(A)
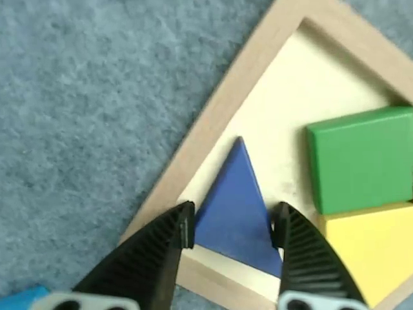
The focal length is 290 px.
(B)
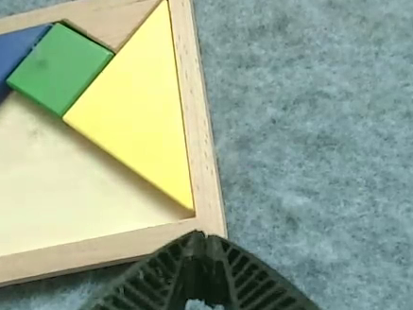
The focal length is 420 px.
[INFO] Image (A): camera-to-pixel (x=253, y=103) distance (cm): 10
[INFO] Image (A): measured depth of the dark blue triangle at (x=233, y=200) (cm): 11
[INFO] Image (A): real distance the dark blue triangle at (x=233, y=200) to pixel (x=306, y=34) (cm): 6
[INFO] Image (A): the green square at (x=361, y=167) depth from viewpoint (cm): 10
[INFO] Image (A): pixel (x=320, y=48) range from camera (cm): 10
